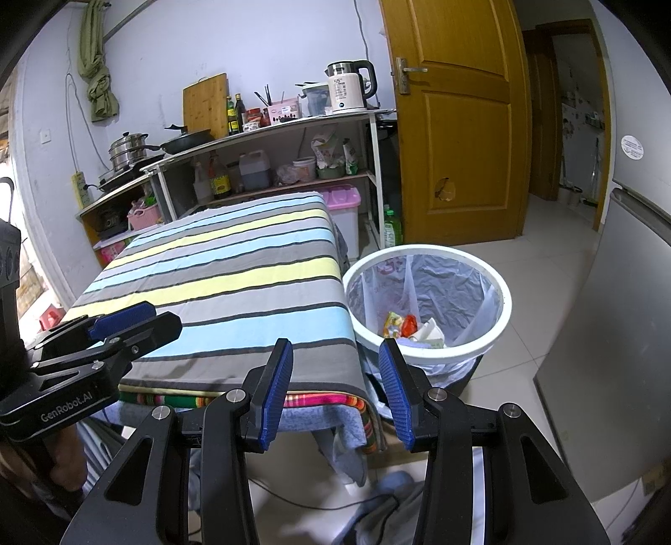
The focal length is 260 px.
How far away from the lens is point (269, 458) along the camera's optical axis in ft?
1.823

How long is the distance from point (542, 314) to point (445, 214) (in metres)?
0.682

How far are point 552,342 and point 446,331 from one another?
65.1 cm

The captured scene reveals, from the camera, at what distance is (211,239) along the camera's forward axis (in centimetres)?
47.4

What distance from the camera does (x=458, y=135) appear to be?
96.7 cm

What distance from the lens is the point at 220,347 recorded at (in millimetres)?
228

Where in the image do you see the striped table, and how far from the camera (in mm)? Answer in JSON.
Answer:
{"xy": [235, 293], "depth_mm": 301}

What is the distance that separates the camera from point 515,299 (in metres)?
0.911

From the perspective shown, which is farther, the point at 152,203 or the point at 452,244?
the point at 452,244

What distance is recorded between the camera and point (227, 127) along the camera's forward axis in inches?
45.22

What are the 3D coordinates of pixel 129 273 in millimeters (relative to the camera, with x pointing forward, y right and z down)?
(415, -427, -17)

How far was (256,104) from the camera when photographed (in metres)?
1.154

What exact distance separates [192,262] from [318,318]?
28.7 centimetres

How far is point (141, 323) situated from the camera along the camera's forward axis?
0.394ft

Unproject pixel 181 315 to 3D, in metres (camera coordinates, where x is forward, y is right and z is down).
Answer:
(0.281, -0.189, 0.042)

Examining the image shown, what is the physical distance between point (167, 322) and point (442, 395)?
151 millimetres

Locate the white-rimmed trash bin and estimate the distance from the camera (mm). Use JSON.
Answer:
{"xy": [498, 330], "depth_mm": 243}

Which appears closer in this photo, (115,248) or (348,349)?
(348,349)
